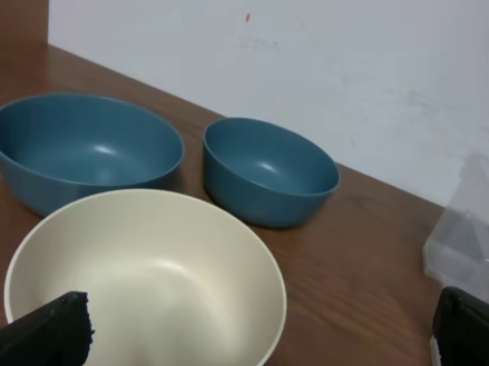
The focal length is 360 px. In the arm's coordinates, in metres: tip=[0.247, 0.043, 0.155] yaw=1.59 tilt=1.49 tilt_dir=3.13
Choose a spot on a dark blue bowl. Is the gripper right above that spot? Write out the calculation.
Dark blue bowl: pixel (80, 145)
Spot straight below the gripper: below the picture
Gap right in the picture ≈ -0.151 m
Gap up in the picture ≈ 0.299 m
Picture right, in the arm's axes = (cos(yaw), sin(yaw)) = (cos(1.59), sin(1.59)) = (-0.019, 1.000)
Picture up, in the arm's axes = (-sin(yaw), cos(yaw)) = (-1.000, -0.019)
Move = gap right × picture right + gap up × picture up = -0.151 × (-0.019, 1.000) + 0.299 × (-1.000, -0.019) = (-0.296, -0.157) m
New position = tip + move = (0.247, 0.043) + (-0.296, -0.157) = (-0.049, -0.114) m
Distance to move = √((-0.296)² + (-0.157)²) = 0.335 m
Lined up (within 0.02 m)? 0.335 ≥ 0.02, so no
